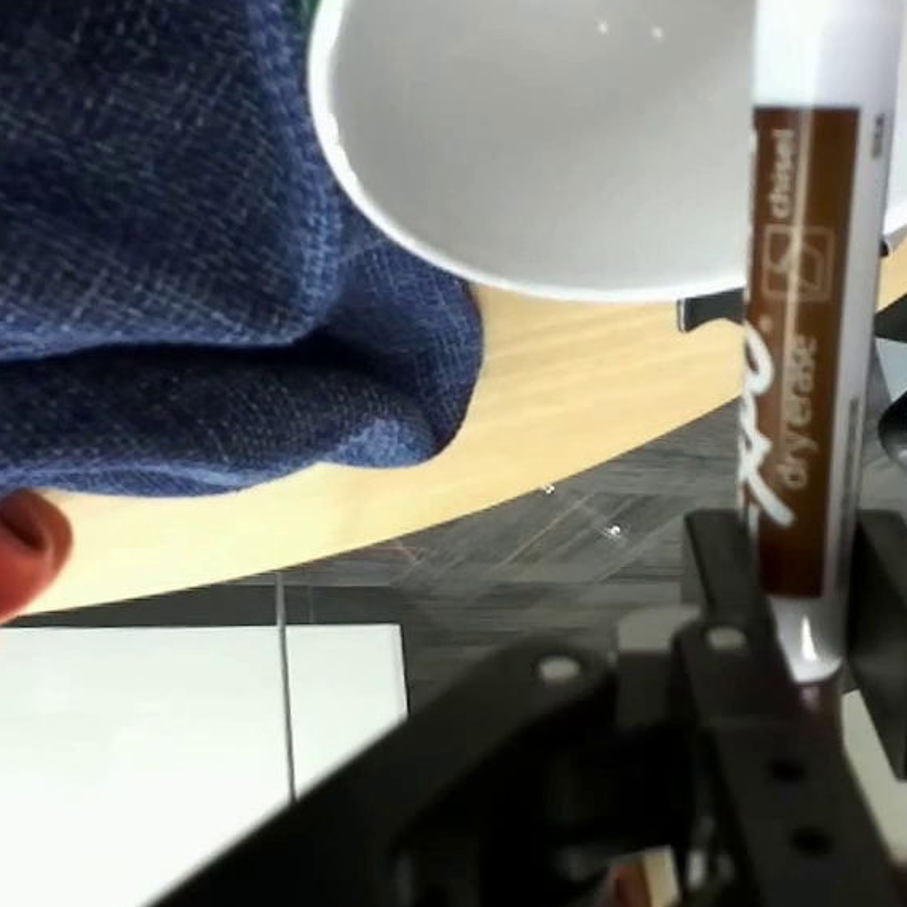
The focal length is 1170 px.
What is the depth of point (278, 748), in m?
3.627
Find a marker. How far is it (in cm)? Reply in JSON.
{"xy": [807, 331], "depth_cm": 14.4}
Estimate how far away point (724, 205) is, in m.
0.246
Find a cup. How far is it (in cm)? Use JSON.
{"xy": [521, 123], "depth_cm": 23.6}
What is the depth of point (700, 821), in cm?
10.7
